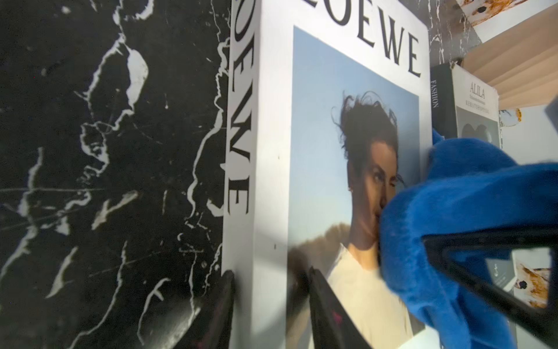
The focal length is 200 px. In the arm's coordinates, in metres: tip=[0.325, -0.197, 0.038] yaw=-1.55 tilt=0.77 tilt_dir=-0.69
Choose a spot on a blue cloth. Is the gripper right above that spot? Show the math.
Blue cloth: at (477, 193)
Spot straight below the gripper: (274, 280)
Gap right in the picture ~ 0.109 m
Gap up in the picture ~ 0.040 m
Picture right, in the arm's axes = (cos(yaw), sin(yaw)) = (cos(-1.55), sin(-1.55)) = (0.021, -1.000)
Picture up, in the arm's axes = (-sin(yaw), cos(yaw)) = (1.000, 0.021)
Move = gap right * picture right + gap up * picture up = 0.109 * (0.021, -1.000) + 0.040 * (1.000, 0.021) = (0.042, -0.108) m
Goal = tip + move = (0.325, -0.197) + (0.042, -0.108) = (0.367, -0.305) m
Distance to move = sqrt(0.042**2 + (-0.108)**2) = 0.116 m
Lined up (within 0.02 m)? 0.116 >= 0.02, so no
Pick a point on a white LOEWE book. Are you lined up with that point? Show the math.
White LOEWE book: at (330, 122)
Spot straight below the gripper: (274, 280)
Gap right in the picture ~ 0.030 m
Gap up in the picture ~ 0.076 m
Picture right, in the arm's axes = (cos(yaw), sin(yaw)) = (cos(-1.55), sin(-1.55)) = (0.021, -1.000)
Picture up, in the arm's axes = (-sin(yaw), cos(yaw)) = (1.000, 0.021)
Move = gap right * picture right + gap up * picture up = 0.030 * (0.021, -1.000) + 0.076 * (1.000, 0.021) = (0.077, -0.028) m
Goal = tip + move = (0.325, -0.197) + (0.077, -0.028) = (0.402, -0.225) m
Distance to move = sqrt(0.077**2 + (-0.028)**2) = 0.082 m
Lined up (within 0.02 m)? 0.082 >= 0.02, so no
